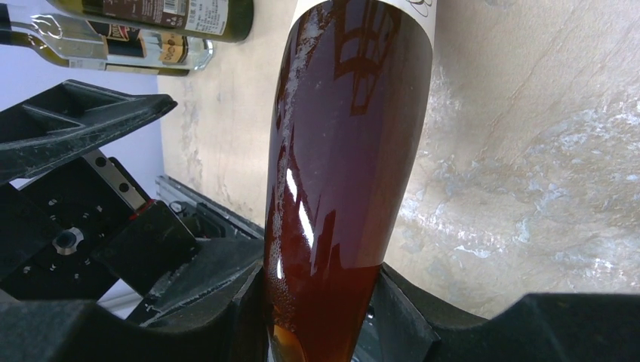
Of the two, pixel (82, 256) and pixel (196, 247), the farther is pixel (196, 247).
From pixel (196, 247) to pixel (530, 167) it is 223 mm.
The distance separating pixel (160, 263) and pixel (331, 40) is roughly 183 mm.
Seen from the camera, pixel (160, 263) lies at a depth of 215 mm.
The distance between the lens and pixel (558, 65) is 184 mm.
From where the picture was taken, pixel (530, 167) is about 201 mm away.
Given pixel (331, 40) and pixel (192, 204), the farther one from the lens is pixel (192, 204).
The segment joining pixel (82, 256) and pixel (558, 65) has a length of 296 mm.
